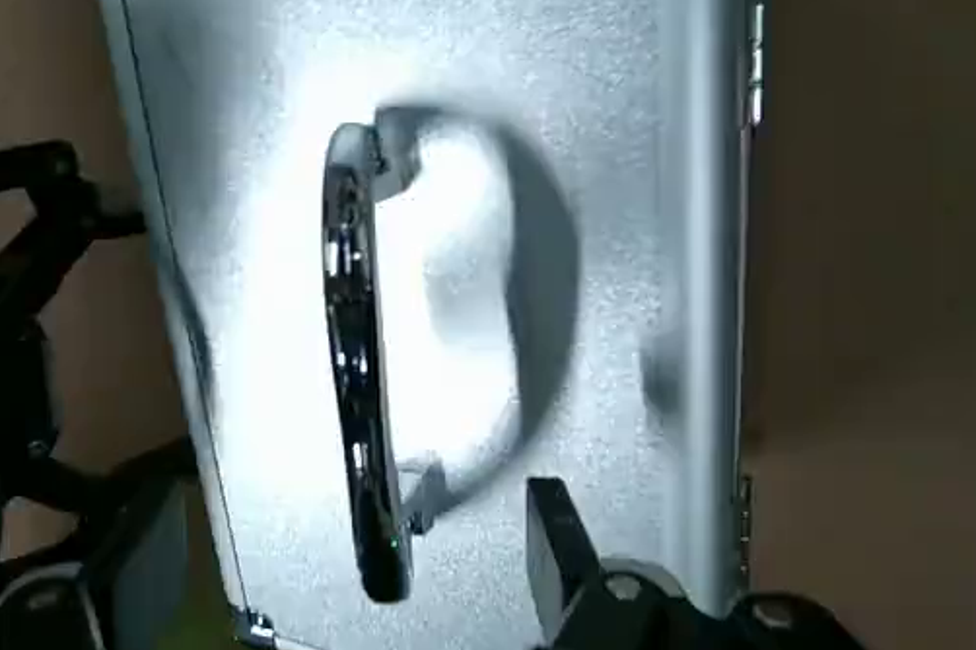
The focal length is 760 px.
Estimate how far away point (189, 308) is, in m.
0.22
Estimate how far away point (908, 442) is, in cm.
29.6
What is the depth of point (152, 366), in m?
0.47
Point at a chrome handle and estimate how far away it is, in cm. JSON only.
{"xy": [356, 370], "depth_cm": 14.9}
